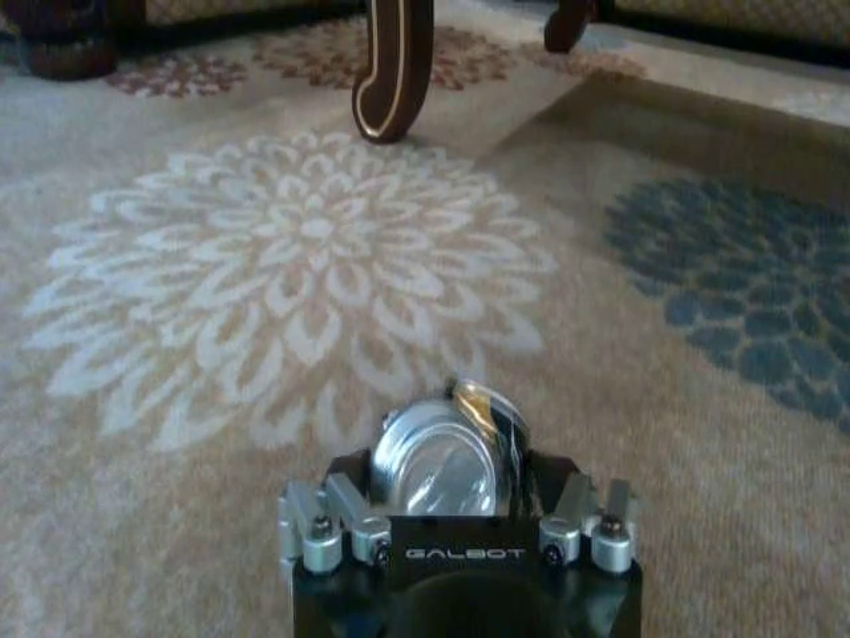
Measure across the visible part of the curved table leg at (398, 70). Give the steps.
Actual size ~ 7.9 cm
Opposite edges: (368, 65), (429, 76)
Apparent size = sqrt((429 - 368)**2 + (76 - 65)**2) = 62 px
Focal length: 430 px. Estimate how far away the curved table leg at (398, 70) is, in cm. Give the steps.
Depth = focal length * actual size / apparent size = 430 * 7.9 / 62 = 54.8 cm
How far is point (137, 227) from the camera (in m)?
0.40
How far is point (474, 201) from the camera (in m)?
0.48
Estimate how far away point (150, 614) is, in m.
0.19
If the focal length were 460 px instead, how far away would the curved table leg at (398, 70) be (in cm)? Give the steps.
Depth = focal length * actual size / apparent size = 460 * 7.9 / 62 = 58.6 cm
